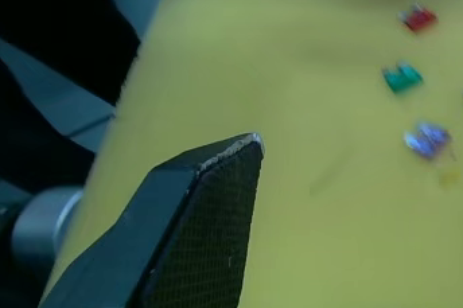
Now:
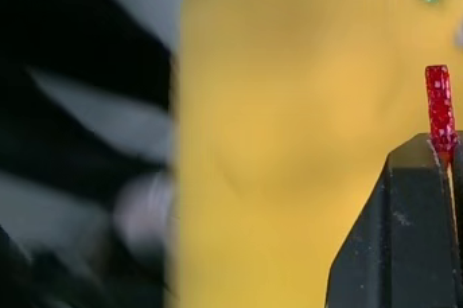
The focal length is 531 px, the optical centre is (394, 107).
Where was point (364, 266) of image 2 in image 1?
on the gripper
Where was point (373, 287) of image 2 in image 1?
on the gripper
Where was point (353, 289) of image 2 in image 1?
on the gripper
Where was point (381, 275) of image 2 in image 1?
on the gripper
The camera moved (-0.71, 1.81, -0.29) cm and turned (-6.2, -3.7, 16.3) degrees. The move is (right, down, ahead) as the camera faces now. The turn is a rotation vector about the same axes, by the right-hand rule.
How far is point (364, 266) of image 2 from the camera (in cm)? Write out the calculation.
Match in image 1: it moves with the camera, so can't triangulate
Depth by eye ~ 6.5 cm
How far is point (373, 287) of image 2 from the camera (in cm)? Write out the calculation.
Match in image 1: it moves with the camera, so can't triangulate
Depth by eye ~ 6.3 cm
